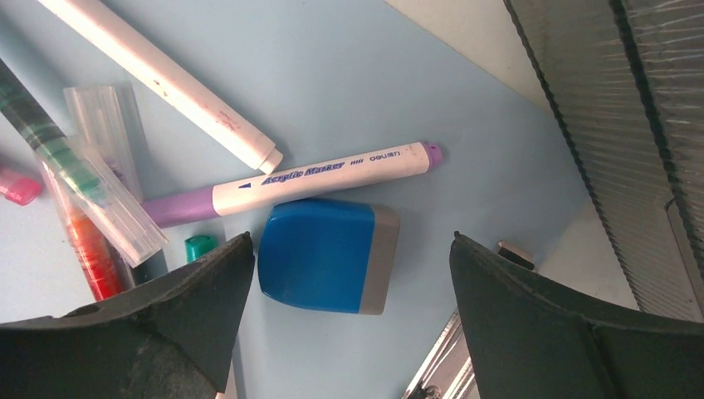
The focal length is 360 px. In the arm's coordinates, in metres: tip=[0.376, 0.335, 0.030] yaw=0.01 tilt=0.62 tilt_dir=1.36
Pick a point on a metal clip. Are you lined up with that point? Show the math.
Metal clip: at (443, 380)
Going straight down, the gripper lands at: (351, 240)
Error right in the image ≈ 0.046 m
Error up in the image ≈ -0.077 m
Image right, in the arm's axes = (cos(yaw), sin(yaw)) = (cos(0.01), sin(0.01)) = (1.000, 0.010)
Image up, in the arm's axes = (-sin(yaw), cos(yaw)) = (-0.010, 1.000)
Move = error right × image right + error up × image up = 0.046 × (1.000, 0.010) + (-0.077) × (-0.010, 1.000) = (0.047, -0.077) m
Target = tip + move = (0.376, 0.335) + (0.047, -0.077) = (0.423, 0.258) m
Length of the move = √(0.047² + (-0.077)²) = 0.090 m
Lined up (within 0.02 m)? 0.090 ≥ 0.02, so no
